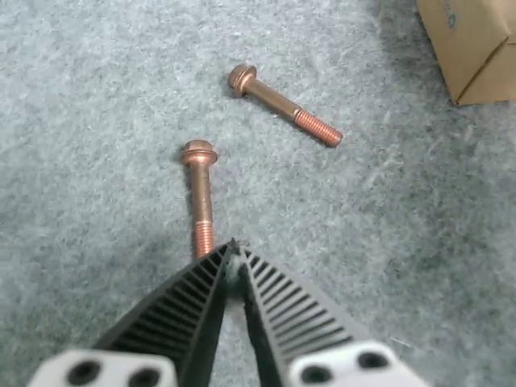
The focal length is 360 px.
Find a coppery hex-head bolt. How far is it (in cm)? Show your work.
Pixel: (243, 80)
Edges: (232, 71), (329, 145)
Apparent span = √((329 − 232)² + (145 − 71)²) = 122 px
Real span ≈ 7.3 cm
Depth = focal length × real span / apparent span = 360 × 7.3 / 122 = 21.5 cm
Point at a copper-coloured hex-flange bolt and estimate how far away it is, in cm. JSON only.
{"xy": [199, 155], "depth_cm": 20.0}
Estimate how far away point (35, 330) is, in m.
0.181
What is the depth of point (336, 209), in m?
0.193
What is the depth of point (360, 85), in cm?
22.2
